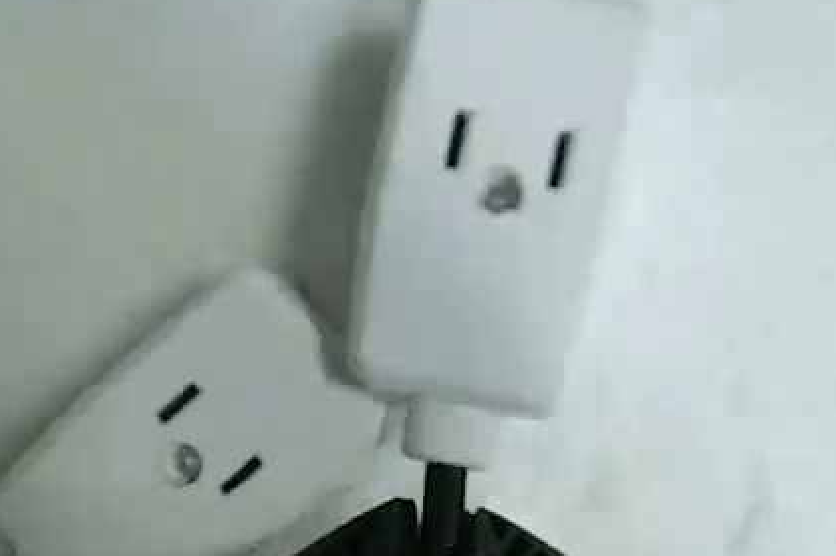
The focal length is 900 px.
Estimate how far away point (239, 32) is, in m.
0.128
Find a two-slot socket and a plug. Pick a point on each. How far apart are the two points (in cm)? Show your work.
Two-slot socket: at (183, 467), depth ≈ 14.3 cm
Plug: at (511, 98), depth ≈ 11.6 cm
Difference across the image ≈ 7.0 cm
Depth difference = 14.3 − 11.6 = 2.7 cm
Straight-line distance = √(difference across the image² + depth difference²) = √(7.0² + 2.7²) = 7.5 cm
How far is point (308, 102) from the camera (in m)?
0.130
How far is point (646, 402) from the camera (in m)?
0.137
